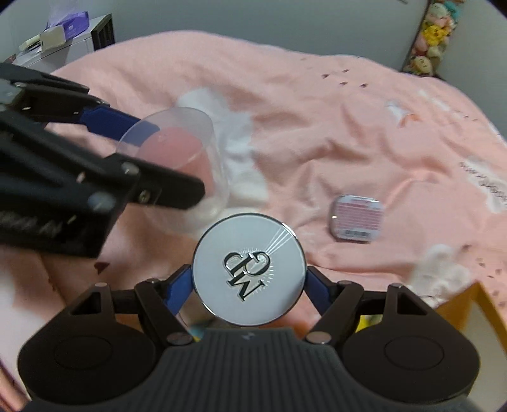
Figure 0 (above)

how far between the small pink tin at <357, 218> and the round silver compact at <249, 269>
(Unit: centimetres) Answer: 16.2 centimetres
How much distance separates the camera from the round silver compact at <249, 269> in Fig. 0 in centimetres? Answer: 13.1 centimetres
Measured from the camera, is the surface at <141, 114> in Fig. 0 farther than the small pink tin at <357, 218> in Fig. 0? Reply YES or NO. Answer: NO
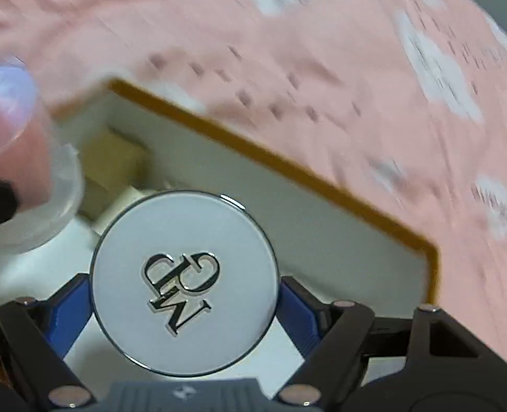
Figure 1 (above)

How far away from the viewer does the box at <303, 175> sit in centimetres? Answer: 29.4 centimetres
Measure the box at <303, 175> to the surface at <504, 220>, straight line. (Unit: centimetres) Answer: 41.4 centimetres
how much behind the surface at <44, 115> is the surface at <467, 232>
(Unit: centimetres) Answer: 33.9 centimetres
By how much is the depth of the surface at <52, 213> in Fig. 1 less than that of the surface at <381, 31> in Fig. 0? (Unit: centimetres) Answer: 95.2 centimetres
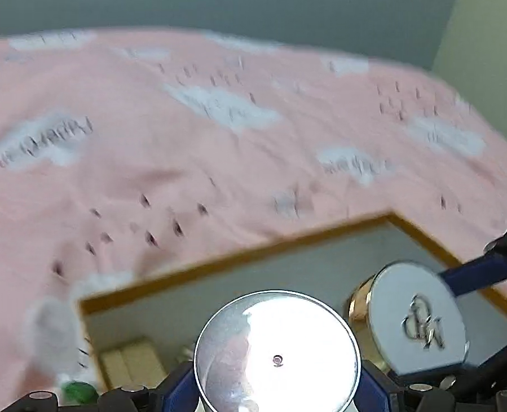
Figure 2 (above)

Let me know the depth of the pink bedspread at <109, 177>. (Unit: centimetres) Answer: 54.2 centimetres
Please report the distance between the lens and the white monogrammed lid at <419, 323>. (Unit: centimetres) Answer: 19.5 centimetres
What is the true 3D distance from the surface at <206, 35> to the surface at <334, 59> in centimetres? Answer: 40.2 centimetres
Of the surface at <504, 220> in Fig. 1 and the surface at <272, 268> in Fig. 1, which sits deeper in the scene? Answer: the surface at <504, 220> in Fig. 1
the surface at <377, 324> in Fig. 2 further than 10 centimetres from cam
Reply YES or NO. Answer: YES
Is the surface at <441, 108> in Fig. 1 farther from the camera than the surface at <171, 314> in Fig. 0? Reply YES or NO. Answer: YES
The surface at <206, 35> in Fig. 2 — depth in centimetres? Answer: 126.0 centimetres
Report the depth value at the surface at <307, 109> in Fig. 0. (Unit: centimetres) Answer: 25.4 centimetres
